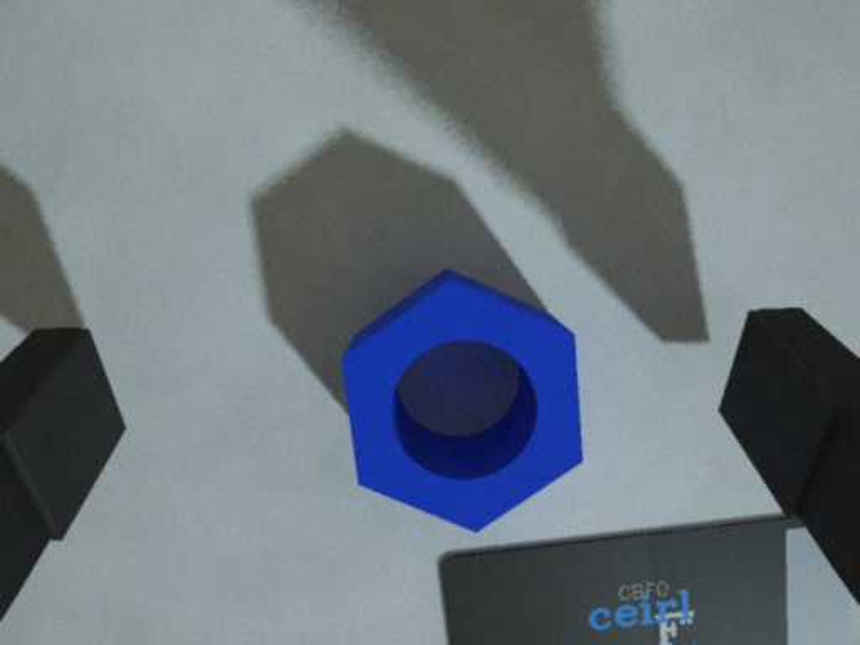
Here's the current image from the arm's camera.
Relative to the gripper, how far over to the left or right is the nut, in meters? Right: 0.011 meters.
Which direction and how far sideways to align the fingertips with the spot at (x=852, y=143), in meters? Right: 0.081 meters.
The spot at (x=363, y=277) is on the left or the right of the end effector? Left.
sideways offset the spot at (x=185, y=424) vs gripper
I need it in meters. Left: 0.048 meters.
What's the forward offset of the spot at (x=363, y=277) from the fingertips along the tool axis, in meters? About 0.018 meters.
